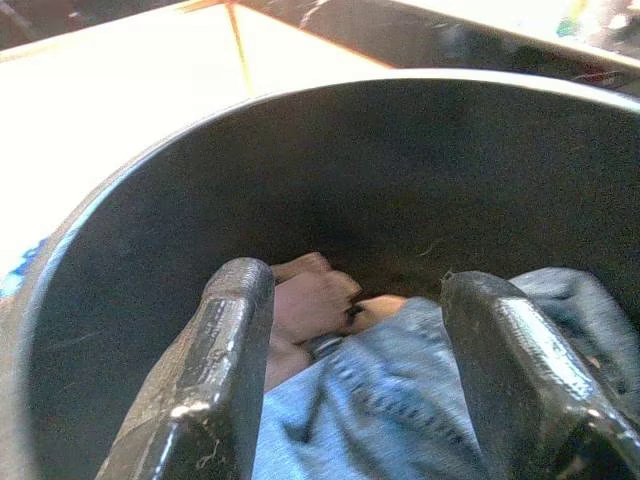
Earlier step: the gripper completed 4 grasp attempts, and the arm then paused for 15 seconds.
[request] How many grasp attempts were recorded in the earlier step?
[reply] 4 grasp attempts
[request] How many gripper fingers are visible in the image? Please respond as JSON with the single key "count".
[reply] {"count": 2}
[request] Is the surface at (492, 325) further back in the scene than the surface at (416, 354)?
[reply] Nope.
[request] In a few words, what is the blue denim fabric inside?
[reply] A dark, round container
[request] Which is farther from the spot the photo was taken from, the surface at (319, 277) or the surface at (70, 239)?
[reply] The surface at (319, 277).
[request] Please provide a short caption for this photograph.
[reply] Gripper reaching into a dark round container
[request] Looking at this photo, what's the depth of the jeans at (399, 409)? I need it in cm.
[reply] About 22.6 cm.
